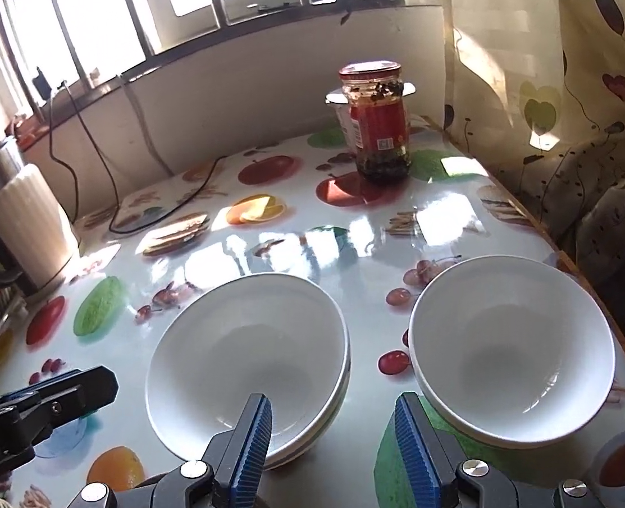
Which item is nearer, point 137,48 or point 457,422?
point 457,422

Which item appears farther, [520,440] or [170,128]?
[170,128]

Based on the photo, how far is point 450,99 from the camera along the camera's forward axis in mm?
472

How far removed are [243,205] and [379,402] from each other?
304mm

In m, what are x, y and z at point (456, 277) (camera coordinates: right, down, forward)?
(0.080, 0.011, 0.181)

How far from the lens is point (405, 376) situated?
0.204m

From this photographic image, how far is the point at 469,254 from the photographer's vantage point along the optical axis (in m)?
0.272

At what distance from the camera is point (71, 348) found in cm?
30.5

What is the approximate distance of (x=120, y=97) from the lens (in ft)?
1.711

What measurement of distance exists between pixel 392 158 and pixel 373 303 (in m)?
0.187

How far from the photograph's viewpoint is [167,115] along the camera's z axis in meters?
0.557

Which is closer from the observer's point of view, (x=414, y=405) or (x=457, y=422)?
(x=414, y=405)

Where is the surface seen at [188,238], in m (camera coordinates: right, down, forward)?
(-0.148, -0.022, 0.397)

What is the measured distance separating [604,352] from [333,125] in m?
0.543

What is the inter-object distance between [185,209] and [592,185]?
0.581m

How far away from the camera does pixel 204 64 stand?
51.0 cm

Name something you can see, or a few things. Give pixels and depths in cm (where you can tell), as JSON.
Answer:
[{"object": "kettle", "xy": [22, 223]}, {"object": "jar", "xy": [379, 122], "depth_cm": 33.9}]

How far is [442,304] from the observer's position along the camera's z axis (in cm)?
17.6
